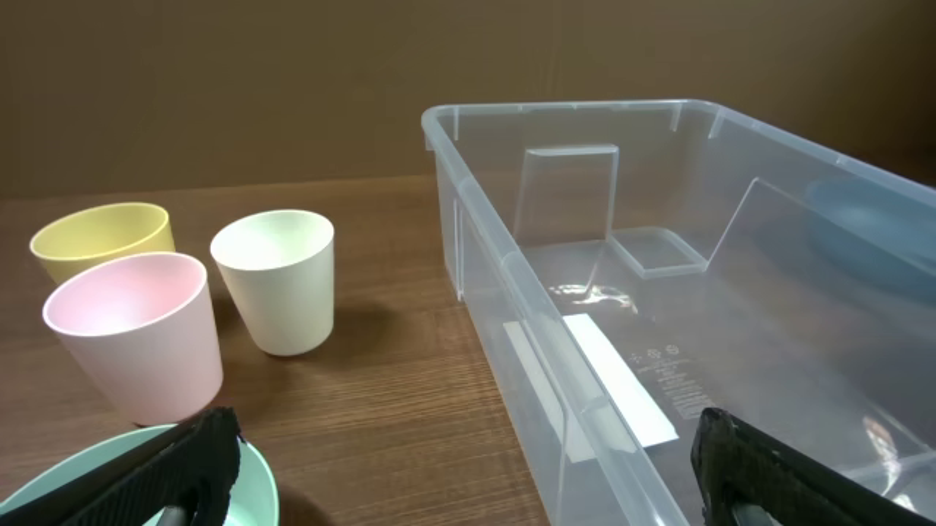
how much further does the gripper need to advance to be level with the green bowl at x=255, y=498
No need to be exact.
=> 0.08 m
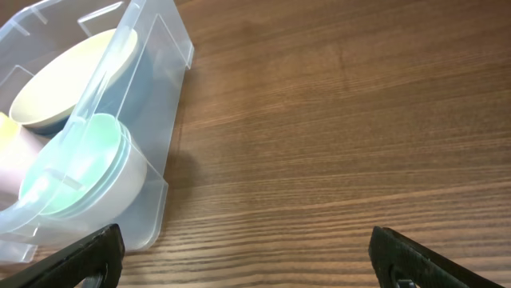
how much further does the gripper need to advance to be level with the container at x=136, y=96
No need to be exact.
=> 0.18 m
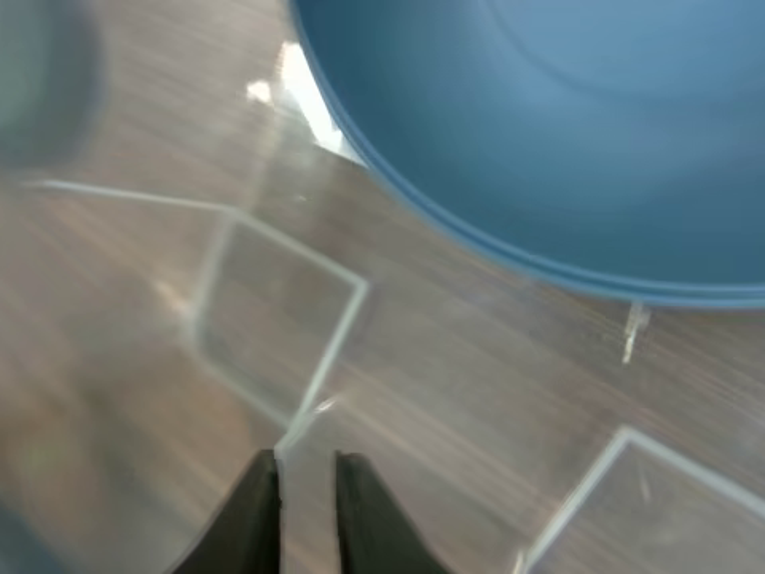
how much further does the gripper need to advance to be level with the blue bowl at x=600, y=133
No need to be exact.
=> 0.10 m
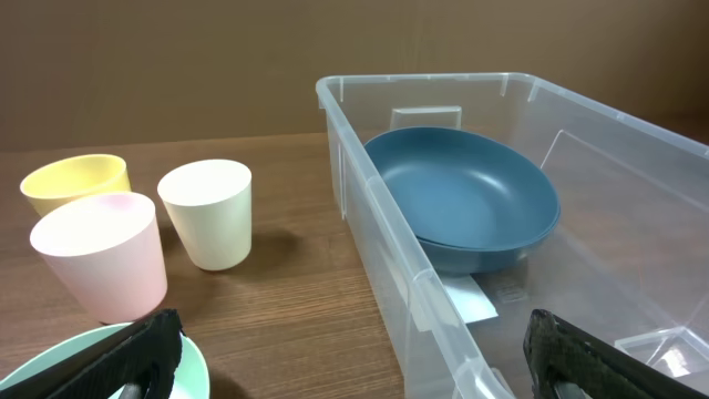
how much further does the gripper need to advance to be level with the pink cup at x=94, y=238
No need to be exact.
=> 0.17 m
